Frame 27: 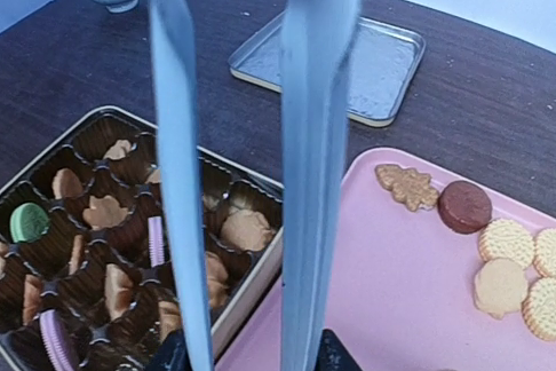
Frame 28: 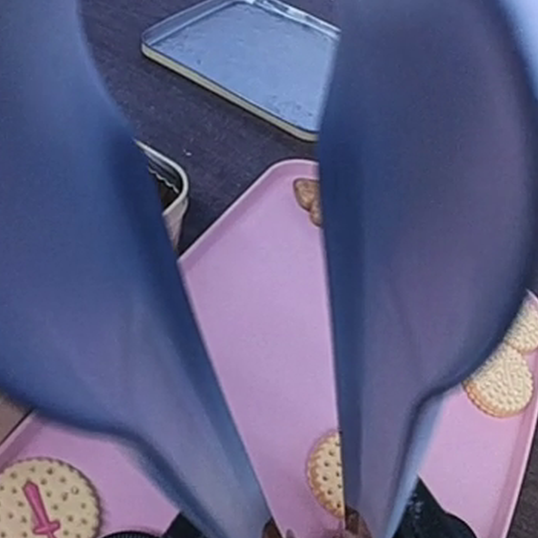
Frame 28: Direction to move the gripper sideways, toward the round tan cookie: left.
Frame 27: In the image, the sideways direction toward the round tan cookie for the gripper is right.
